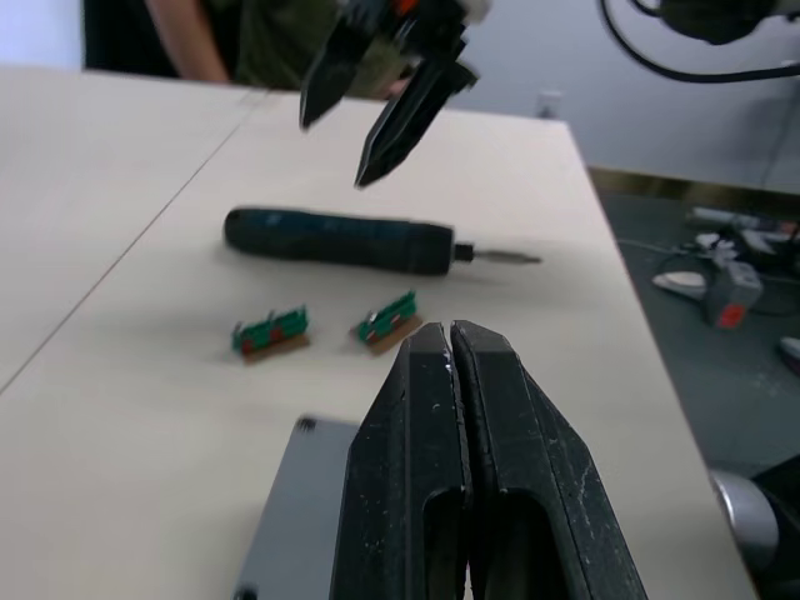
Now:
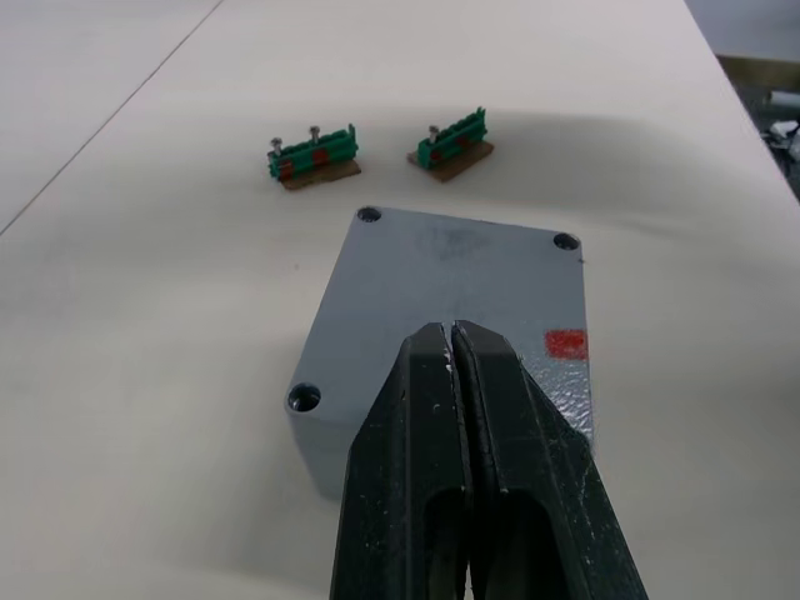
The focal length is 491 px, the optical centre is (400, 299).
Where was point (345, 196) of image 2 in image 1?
[296, 369]
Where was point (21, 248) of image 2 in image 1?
[10, 418]
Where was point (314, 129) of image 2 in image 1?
[271, 312]
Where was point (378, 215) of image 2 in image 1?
[313, 423]
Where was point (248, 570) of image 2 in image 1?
out of view
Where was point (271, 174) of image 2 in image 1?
[234, 349]
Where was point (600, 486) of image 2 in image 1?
on the gripper
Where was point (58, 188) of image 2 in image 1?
[46, 356]
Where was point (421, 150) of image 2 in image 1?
[361, 330]
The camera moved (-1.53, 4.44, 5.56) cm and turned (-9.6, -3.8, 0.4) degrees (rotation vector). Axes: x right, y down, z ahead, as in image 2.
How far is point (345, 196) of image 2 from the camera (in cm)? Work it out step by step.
Match in image 1: (296, 369)
Lens distortion: small
Without the rotation = (296, 369) rotated by (9.6, 3.8, -0.4) degrees = (331, 286)
Shift in y = 286 - 196 = 90 px
Pixels from centre = 286 - 299 = -13 px
Depth = (focal length * move down - pixels from centre * move ahead) / shift = (491 * 4.44 - (-13) * 5.56) / 90 = (2180.04 - (-72.28)) / 90 = 2252.32 / 90 = 25.0 cm
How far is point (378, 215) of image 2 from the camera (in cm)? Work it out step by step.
Match in image 1: (313, 423)
Lens distortion: small
Without the rotation = (313, 423) rotated by (9.6, 3.8, -0.4) degrees = (349, 338)
Shift in y = 338 - 215 = 123 px
Pixels from centre = 338 - 299 = 39 px
Depth = (focal length * move down - pixels from centre * move ahead) / shift = (491 * 4.44 - 39 * 5.56) / 123 = (2180.04 - 216.84) / 123 = 1963.2 / 123 = 16.0 cm
